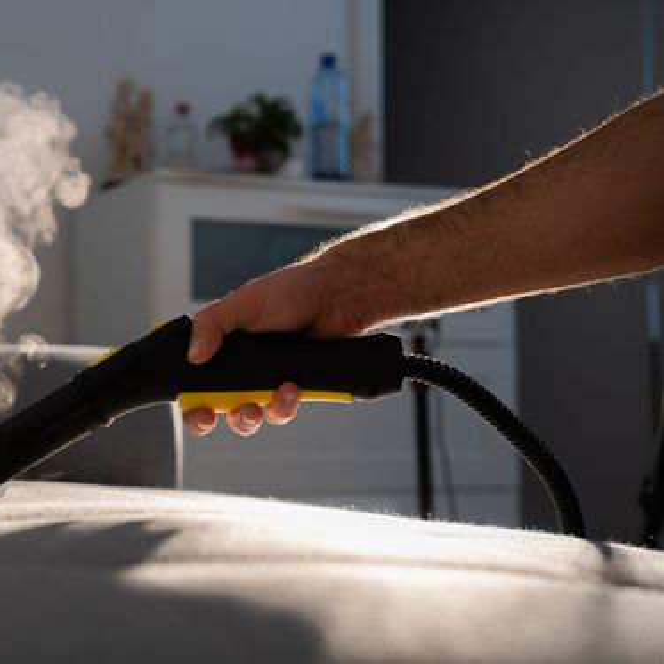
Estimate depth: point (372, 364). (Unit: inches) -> 40.2 inches
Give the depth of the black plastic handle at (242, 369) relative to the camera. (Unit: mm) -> 1011 millimeters
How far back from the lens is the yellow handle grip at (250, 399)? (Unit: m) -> 1.025 meters
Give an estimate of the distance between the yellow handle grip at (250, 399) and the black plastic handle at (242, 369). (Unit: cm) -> 2.4 centimeters
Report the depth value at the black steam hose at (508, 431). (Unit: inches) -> 43.2 inches
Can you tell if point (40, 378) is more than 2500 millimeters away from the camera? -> no
